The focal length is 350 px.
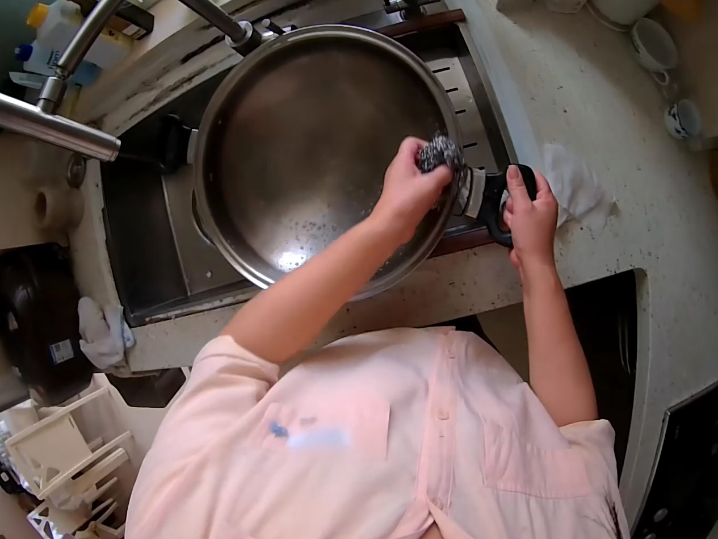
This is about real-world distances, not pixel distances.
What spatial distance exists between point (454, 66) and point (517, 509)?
60.8 cm

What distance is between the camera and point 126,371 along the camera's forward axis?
64.4 centimetres

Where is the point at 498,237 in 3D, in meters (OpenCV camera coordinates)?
(0.156, -0.035, 0.369)

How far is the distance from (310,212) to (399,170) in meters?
0.211

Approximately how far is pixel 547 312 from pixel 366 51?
14.03 inches

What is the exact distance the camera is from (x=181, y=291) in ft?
2.652

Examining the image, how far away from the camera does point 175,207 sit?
31.99 inches

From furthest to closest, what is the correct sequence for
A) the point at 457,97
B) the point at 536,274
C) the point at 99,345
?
the point at 99,345
the point at 457,97
the point at 536,274

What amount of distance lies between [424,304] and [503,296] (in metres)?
0.120

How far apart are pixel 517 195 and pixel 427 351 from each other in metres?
0.193

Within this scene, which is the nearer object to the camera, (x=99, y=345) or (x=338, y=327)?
(x=338, y=327)

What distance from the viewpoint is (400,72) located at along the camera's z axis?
1.202 ft

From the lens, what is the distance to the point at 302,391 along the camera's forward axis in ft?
0.974

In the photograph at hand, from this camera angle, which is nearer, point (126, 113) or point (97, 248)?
point (126, 113)

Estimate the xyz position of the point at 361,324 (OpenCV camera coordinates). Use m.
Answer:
(0.004, 0.083, 0.525)

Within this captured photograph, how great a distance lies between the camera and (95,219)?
2.017 feet

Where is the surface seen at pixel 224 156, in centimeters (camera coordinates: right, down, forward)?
(-20.0, -17.0, 47.6)

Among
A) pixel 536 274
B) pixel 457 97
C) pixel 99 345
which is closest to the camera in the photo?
pixel 536 274

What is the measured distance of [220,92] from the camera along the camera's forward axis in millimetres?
405

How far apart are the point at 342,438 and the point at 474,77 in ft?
1.842

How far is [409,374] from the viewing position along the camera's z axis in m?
0.322

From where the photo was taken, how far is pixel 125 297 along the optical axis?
64.0 centimetres
